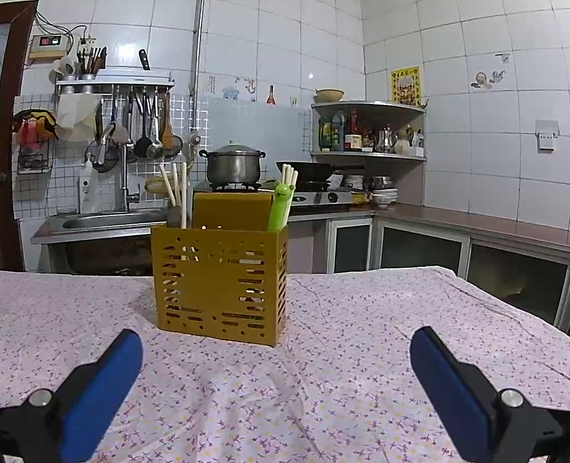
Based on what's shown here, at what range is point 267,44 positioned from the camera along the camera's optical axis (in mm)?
1788

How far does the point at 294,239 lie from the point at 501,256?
0.921 m

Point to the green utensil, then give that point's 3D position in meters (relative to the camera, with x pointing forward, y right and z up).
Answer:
(280, 207), at (0.400, -0.005, 0.030)

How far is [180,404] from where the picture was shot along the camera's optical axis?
0.793 ft

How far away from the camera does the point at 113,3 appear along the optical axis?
48.25 inches

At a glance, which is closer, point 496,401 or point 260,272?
point 496,401

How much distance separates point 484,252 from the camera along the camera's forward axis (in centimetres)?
118.7

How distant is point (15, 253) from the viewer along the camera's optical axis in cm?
118.1

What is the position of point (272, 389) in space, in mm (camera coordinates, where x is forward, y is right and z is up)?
(272, -10, -143)

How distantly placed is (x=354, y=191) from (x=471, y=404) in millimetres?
1752

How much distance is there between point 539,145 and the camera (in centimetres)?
131.4

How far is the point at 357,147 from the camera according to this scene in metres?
1.954

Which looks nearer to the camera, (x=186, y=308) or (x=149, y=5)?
(x=186, y=308)

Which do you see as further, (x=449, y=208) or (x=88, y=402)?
(x=449, y=208)

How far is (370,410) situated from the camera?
23.8 cm

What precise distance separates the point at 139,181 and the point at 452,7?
7.166ft

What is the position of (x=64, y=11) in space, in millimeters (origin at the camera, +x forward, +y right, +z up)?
(1082, -1103, 1120)

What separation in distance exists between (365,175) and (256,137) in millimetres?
819
